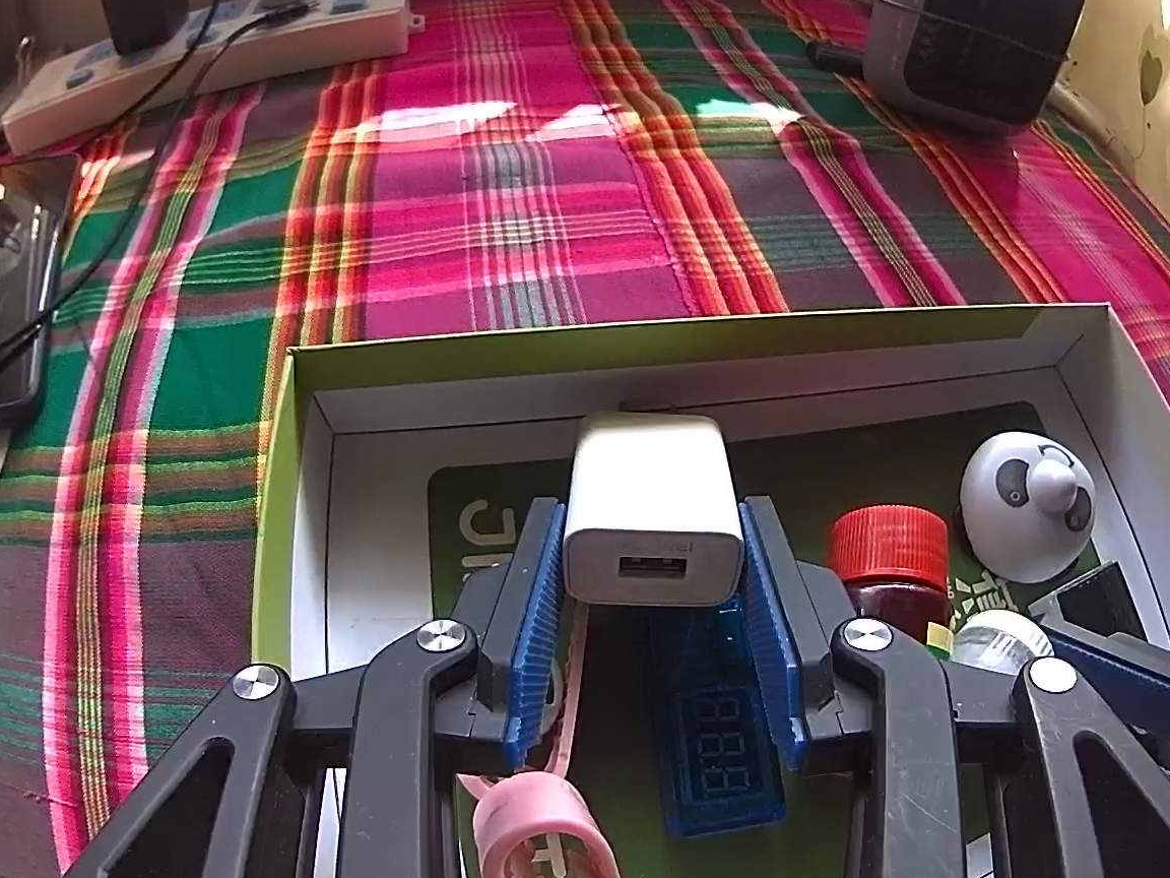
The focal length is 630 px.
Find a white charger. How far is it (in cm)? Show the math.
Location: (650, 523)
Edge pixels: (567, 507), (737, 511)
Size in the image = √((737 − 567)² + (511 − 507)²) = 170 px
Real size ≈ 3.1 cm
Distance = focal length × real size / size in the image = 630 × 3.1 / 170 = 11.5 cm
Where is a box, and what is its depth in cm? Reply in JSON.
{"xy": [407, 454], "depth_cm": 14.5}
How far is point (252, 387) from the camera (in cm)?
14.9
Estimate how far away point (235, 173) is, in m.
0.204
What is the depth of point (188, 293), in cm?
16.3
